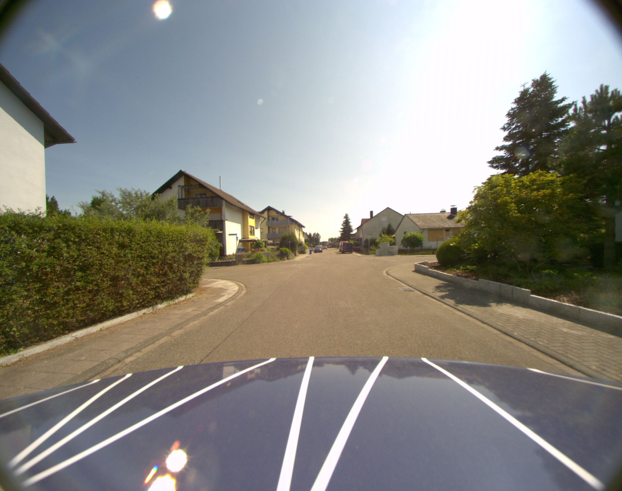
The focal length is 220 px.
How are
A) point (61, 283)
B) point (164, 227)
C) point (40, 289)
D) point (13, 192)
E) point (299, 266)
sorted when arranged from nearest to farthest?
point (40, 289) < point (61, 283) < point (164, 227) < point (13, 192) < point (299, 266)

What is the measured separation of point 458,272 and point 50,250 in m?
12.2

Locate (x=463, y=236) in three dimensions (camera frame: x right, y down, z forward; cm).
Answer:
(578, -44, 837)

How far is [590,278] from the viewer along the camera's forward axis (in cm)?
678

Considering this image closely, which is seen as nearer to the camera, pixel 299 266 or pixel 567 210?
pixel 567 210

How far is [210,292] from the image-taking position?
853 cm

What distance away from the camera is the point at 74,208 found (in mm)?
6841

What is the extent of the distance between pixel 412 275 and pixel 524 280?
4.41m

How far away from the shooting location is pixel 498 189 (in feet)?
24.2

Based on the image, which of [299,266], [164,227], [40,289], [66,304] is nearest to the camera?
[40,289]

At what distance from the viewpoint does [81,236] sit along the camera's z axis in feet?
12.5

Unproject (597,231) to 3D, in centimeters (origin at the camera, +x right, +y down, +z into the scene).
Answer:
(1305, -77, 1001)

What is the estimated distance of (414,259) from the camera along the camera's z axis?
20.0m

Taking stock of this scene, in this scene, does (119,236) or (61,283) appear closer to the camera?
(61,283)

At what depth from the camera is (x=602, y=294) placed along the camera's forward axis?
486 cm

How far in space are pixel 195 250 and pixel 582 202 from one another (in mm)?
12592

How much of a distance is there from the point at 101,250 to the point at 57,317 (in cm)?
124

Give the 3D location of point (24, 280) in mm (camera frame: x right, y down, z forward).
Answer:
(-4038, 451, 3066)

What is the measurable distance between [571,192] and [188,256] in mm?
11798

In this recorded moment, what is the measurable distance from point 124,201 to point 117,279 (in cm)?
454

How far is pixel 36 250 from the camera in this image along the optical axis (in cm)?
324

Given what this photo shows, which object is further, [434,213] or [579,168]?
[434,213]

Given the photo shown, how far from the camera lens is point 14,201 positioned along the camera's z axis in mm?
7700
